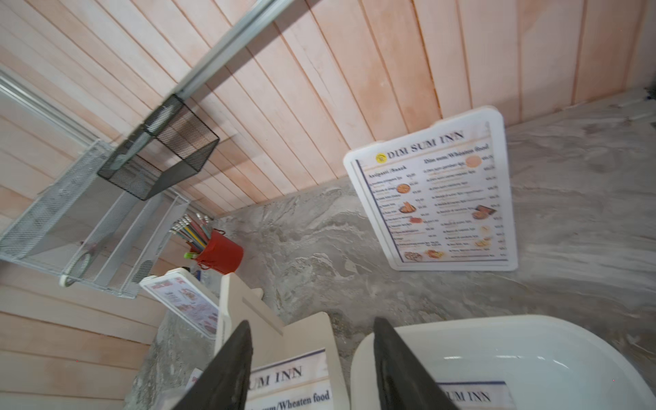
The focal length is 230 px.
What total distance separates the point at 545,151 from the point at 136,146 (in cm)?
78.1

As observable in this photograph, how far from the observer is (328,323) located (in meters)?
0.418

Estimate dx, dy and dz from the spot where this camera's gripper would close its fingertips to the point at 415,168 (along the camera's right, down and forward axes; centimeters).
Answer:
(12.1, -8.9, 18.1)

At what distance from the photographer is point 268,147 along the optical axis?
0.625 m

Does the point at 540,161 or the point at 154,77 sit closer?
the point at 540,161

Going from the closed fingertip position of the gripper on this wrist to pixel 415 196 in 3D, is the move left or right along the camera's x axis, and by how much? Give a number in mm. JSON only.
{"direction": "right", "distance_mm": 133}

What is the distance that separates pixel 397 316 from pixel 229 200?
27.37 inches

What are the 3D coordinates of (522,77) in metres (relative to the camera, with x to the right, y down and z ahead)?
(0.334, -0.187, 0.367)

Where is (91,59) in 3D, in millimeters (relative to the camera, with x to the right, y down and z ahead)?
(-519, -310, 530)

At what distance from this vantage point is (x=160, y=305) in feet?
2.607

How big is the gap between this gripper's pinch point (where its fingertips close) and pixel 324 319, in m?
0.364

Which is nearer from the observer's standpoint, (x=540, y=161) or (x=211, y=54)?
(x=540, y=161)

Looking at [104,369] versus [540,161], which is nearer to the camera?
[540,161]

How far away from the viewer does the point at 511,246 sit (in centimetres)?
28.7

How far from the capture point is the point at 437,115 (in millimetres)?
449

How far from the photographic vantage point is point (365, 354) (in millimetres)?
296

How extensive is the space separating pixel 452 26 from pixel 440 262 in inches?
13.15

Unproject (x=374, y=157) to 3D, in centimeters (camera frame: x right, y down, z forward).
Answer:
(7.5, -5.3, 28.8)

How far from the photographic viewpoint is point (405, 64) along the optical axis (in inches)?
15.68

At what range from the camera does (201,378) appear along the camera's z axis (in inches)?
2.58

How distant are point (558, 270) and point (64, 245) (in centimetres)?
104.8

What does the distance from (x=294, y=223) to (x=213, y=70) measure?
38.0 cm

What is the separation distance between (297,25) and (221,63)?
0.514 ft

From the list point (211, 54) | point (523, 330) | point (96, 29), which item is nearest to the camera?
point (523, 330)

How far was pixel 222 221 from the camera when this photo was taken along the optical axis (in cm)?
92.1

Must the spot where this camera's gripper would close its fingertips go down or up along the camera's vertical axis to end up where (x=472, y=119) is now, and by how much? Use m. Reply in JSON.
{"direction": "up", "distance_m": 0.125}

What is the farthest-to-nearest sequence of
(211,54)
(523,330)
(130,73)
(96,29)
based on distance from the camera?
(130,73)
(96,29)
(211,54)
(523,330)
